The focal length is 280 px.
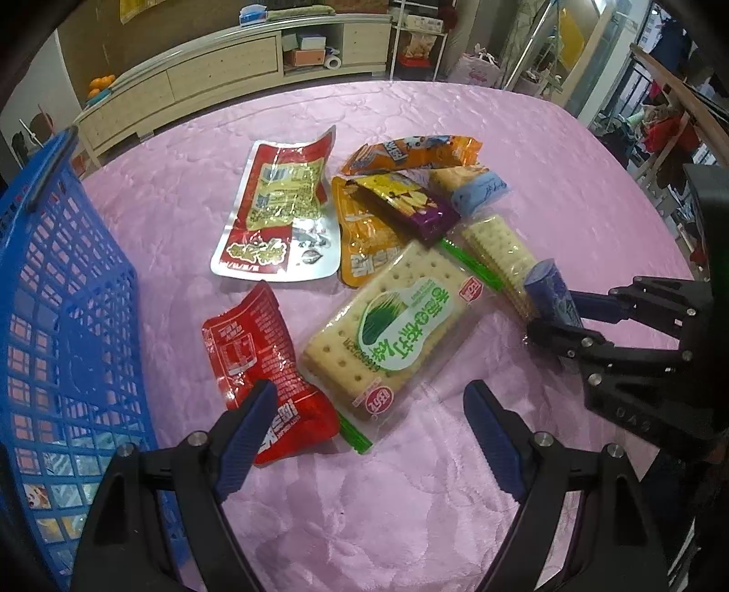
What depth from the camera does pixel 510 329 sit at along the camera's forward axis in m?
0.17

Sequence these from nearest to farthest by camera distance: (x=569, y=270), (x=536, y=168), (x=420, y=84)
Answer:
(x=569, y=270)
(x=536, y=168)
(x=420, y=84)

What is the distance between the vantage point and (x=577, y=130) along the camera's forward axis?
351 mm

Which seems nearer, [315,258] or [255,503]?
[255,503]

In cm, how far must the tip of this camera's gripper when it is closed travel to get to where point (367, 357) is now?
1.3

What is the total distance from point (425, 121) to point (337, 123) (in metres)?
0.10

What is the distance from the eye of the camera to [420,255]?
169mm

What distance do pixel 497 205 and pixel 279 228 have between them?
180mm

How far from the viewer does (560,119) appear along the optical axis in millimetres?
356

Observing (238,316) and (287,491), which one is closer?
(287,491)

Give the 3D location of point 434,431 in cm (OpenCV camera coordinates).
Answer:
(3.6, 6.9, 13.9)

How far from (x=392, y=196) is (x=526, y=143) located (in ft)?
0.84

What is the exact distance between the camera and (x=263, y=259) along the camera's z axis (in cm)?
16.8

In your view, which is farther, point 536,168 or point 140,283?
point 536,168

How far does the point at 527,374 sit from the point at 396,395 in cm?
9.1

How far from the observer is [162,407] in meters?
0.13

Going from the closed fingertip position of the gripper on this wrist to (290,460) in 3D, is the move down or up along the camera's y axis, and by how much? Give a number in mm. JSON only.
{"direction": "down", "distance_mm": 46}

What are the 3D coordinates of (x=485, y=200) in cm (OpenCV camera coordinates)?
(8.8, -7.9, 18.8)

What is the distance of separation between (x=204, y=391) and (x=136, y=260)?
0.13 metres

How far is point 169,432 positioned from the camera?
121 mm

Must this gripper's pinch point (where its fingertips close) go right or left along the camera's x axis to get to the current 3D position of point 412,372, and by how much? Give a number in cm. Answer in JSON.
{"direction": "right", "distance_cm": 2.3}

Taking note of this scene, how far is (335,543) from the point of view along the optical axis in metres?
0.11

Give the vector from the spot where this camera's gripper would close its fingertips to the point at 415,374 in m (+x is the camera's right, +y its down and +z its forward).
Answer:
(0.026, 0.004, 0.021)

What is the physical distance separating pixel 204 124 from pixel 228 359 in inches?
11.68

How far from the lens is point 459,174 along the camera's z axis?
19.4 cm

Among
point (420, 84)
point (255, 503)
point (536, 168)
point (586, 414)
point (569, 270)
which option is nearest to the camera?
point (255, 503)

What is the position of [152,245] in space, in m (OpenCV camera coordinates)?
(-0.173, -0.048, 0.171)
